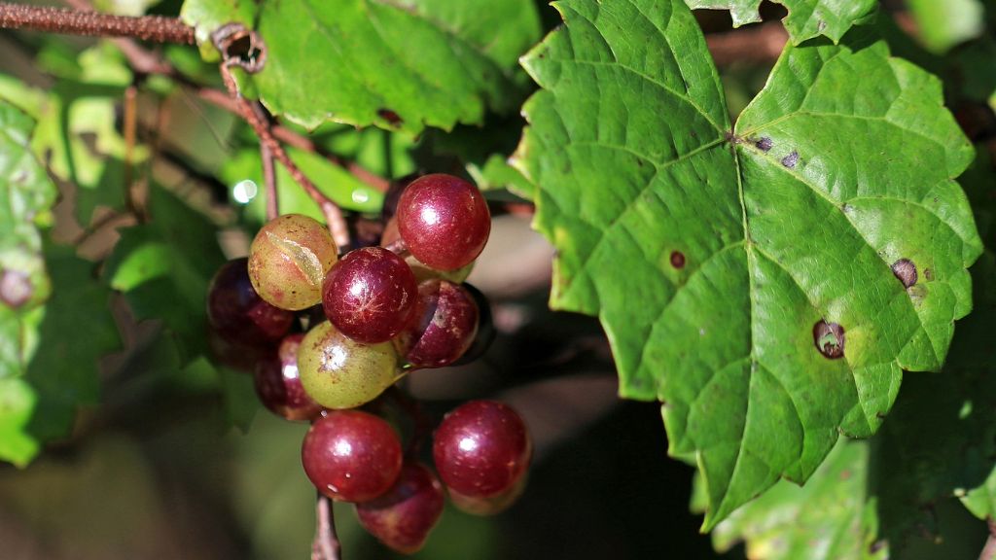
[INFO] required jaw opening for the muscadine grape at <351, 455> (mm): 15
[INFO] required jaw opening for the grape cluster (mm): 47
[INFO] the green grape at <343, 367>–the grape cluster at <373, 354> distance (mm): 5
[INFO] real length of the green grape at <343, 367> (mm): 15
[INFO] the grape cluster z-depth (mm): 210
